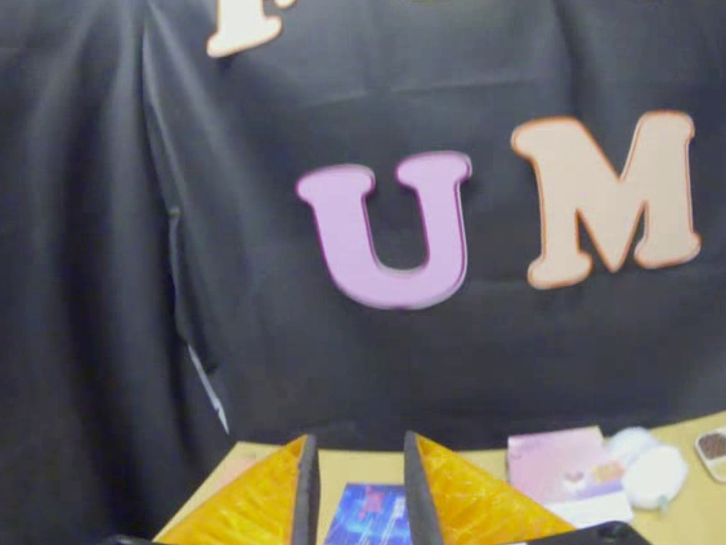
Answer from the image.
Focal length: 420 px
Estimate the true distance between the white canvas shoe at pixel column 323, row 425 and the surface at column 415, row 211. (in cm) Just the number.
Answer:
No white canvas shoe in view
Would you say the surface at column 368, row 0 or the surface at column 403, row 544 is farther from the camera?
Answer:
surface at column 368, row 0
